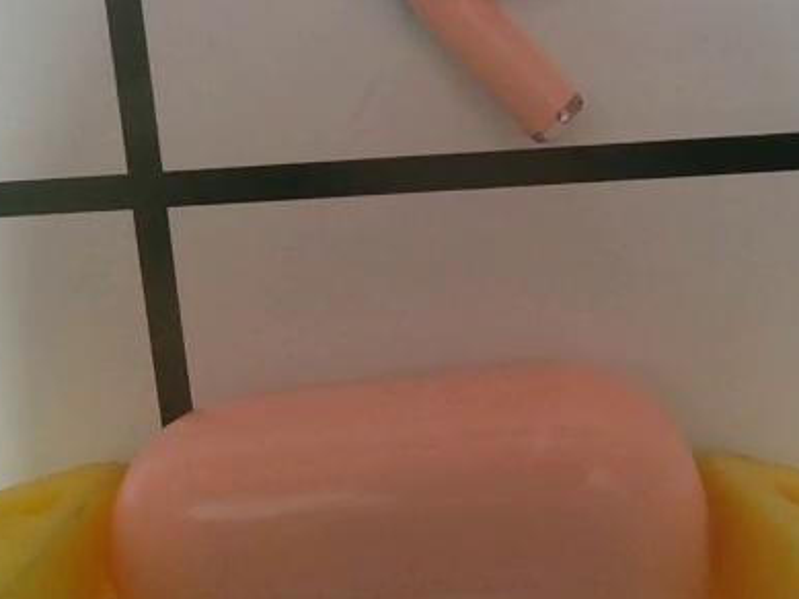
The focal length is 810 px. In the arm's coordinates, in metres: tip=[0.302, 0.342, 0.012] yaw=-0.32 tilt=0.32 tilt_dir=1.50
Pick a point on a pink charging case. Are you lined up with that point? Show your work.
Pink charging case: at (407, 491)
Where the gripper would land: (413, 502)
Error right in the image ≈ 0.001 m
Error up in the image ≈ 0.012 m
Image right, in the arm's axes = (cos(yaw), sin(yaw)) = (cos(-0.32), sin(-0.32)) = (0.949, -0.315)
Image up, in the arm's axes = (-sin(yaw), cos(yaw)) = (0.315, 0.949)
Move = error right · image right + error up · image up = 0.001 · (0.949, -0.315) + 0.012 · (0.315, 0.949) = (0.005, 0.011) m
New position = tip + move = (0.302, 0.342) + (0.005, 0.011) = (0.307, 0.353) m
Length of the move = √(0.005² + 0.011²) = 0.012 m
Lined up (within 0.02 m)? 0.012 < 0.02, so yes
